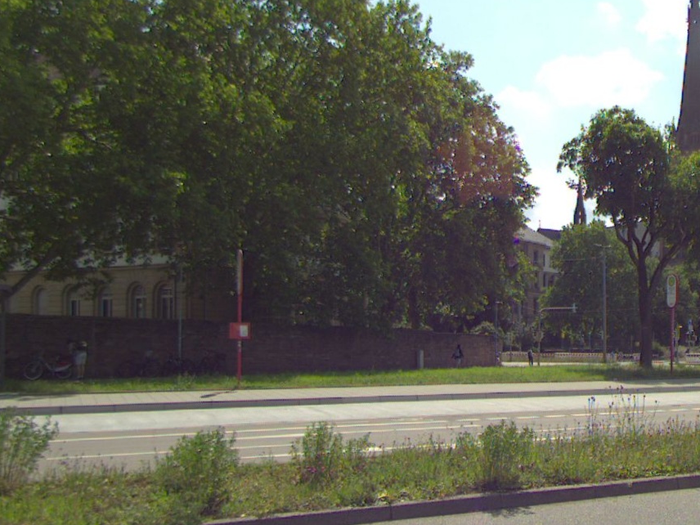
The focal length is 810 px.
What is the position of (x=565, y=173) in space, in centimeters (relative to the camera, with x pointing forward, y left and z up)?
(3395, -921, 373)

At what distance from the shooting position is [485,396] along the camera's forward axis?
20287mm

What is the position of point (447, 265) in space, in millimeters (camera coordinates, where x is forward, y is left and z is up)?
(43819, -5311, -99)

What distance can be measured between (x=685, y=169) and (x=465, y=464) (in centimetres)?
2828

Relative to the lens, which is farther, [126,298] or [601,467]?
[126,298]

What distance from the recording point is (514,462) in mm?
7195

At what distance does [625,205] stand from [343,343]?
17.1 meters

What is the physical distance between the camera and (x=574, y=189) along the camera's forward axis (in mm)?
34024

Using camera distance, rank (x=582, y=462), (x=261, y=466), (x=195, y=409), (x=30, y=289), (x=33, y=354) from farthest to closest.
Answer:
(x=30, y=289) > (x=33, y=354) > (x=195, y=409) > (x=261, y=466) > (x=582, y=462)

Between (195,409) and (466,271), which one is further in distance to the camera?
(466,271)

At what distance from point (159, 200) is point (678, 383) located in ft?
56.9

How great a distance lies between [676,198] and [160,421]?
22262 millimetres

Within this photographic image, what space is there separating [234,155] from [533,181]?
21312 mm

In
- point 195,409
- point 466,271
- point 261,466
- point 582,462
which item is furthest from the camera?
point 466,271

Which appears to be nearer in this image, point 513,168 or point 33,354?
point 33,354

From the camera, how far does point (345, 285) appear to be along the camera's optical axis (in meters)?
43.7

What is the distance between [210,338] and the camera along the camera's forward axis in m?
36.9

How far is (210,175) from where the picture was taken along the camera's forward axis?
3193 centimetres

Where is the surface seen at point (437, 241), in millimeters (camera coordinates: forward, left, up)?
(48203, -5229, 1224)

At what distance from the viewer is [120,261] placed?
54629 millimetres

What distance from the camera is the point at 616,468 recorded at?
7.34 meters

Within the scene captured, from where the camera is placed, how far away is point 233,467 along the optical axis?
781 centimetres

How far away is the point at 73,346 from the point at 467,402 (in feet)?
59.1
